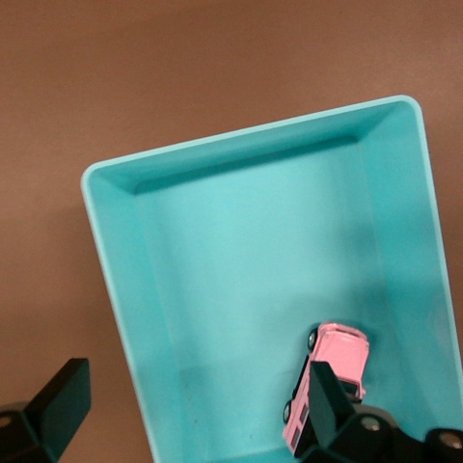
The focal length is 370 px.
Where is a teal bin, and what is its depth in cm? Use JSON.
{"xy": [241, 238], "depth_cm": 35.9}
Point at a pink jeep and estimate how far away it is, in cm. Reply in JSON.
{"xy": [338, 344], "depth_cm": 34.0}
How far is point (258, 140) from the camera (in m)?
0.29
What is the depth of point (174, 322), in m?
0.36
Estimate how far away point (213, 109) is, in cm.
34.9
